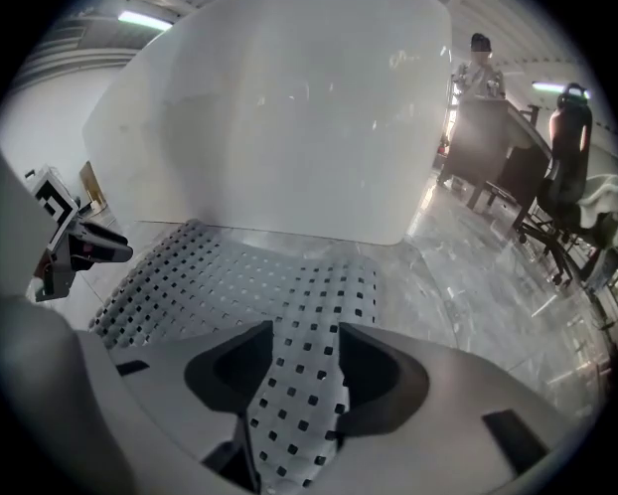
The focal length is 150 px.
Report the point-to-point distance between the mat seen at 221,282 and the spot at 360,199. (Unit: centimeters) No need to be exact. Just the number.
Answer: 31
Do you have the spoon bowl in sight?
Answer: no
